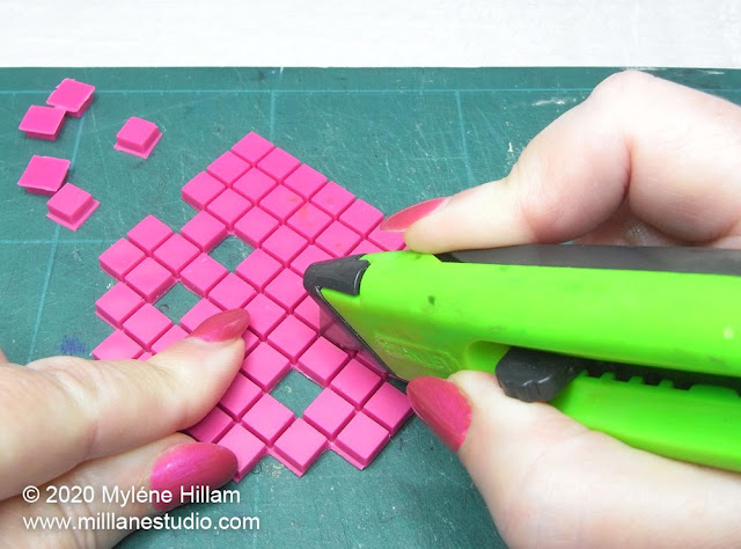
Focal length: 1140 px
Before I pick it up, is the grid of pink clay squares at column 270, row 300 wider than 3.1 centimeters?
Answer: Yes
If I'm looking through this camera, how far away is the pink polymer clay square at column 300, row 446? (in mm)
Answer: 205
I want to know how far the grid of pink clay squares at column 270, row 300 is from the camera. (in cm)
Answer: 21.8
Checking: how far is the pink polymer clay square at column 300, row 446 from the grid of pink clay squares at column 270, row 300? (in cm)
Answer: 3.0
